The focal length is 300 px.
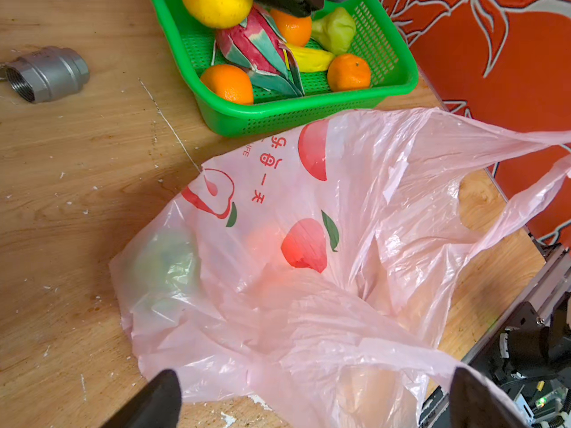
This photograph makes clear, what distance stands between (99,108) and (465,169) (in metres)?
0.415

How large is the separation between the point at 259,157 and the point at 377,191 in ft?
0.370

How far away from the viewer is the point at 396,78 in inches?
19.83

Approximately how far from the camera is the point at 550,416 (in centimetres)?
41.5

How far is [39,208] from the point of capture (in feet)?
1.055

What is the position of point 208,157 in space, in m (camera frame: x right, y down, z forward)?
(-0.099, -0.070, 0.405)

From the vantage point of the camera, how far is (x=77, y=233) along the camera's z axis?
32.3cm

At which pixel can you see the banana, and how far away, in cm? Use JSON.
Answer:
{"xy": [306, 58], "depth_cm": 49.8}

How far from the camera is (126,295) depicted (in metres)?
0.271

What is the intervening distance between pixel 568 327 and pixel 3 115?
0.670 meters

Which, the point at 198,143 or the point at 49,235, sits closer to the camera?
the point at 49,235

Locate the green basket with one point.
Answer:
(295, 115)

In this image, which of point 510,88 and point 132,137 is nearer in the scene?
point 132,137

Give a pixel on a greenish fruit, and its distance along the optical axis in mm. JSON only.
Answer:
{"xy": [166, 261], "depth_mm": 260}

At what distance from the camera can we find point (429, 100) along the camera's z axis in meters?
0.634

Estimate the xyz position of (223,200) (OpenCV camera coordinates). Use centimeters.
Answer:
(-5.3, -1.1, 26.7)

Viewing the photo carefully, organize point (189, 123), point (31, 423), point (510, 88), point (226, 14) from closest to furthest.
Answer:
point (31, 423) < point (226, 14) < point (189, 123) < point (510, 88)

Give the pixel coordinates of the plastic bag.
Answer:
[295,302]

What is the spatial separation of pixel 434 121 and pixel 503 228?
11.3cm

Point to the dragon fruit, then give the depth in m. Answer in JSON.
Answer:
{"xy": [257, 48], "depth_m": 0.415}

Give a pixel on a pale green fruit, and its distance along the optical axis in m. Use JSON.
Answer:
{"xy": [336, 29], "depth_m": 0.513}

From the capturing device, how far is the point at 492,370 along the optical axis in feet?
1.353

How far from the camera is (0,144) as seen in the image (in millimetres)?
333
